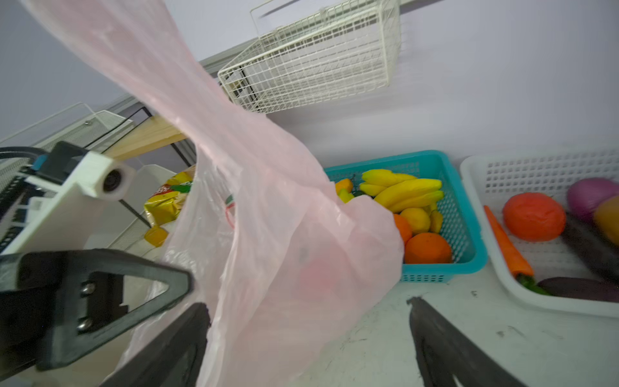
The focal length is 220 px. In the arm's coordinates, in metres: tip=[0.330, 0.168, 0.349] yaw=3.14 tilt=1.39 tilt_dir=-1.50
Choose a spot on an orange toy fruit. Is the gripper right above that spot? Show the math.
Orange toy fruit: pixel (534, 215)
Where the gripper would land: below the image
Offset right in the image ~ 0.288 m
Offset up in the image ~ 0.195 m
Image right, in the arm's axes = (cos(yaw), sin(yaw)) = (cos(3.14), sin(3.14)) = (-1.000, 0.002)
Image up, in the arm's axes = (-sin(yaw), cos(yaw)) = (-0.002, -1.000)
Move = offset right * image right + offset up * image up = 0.288 * (-1.000, 0.002) + 0.195 * (-0.002, -1.000) = (-0.288, -0.194) m
Target = tip + move = (0.330, 0.168) + (-0.288, -0.194) = (0.042, -0.026) m
Distance to move = sqrt((-0.288)**2 + (-0.194)**2) = 0.347 m
Lined up (within 0.02 m)? 0.347 >= 0.02, so no
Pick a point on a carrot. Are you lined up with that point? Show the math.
Carrot: pixel (519, 266)
Where the gripper would land: below the image
Offset right in the image ~ 0.236 m
Offset up in the image ~ 0.141 m
Image right, in the arm's axes = (cos(yaw), sin(yaw)) = (cos(3.14), sin(3.14)) = (-1.000, 0.002)
Image up, in the arm's axes = (-sin(yaw), cos(yaw)) = (-0.002, -1.000)
Move = offset right * image right + offset up * image up = 0.236 * (-1.000, 0.002) + 0.141 * (-0.002, -1.000) = (-0.236, -0.141) m
Target = tip + move = (0.330, 0.168) + (-0.236, -0.141) = (0.094, 0.027) m
Distance to move = sqrt((-0.236)**2 + (-0.141)**2) = 0.275 m
Lined up (within 0.02 m)? 0.275 >= 0.02, so no
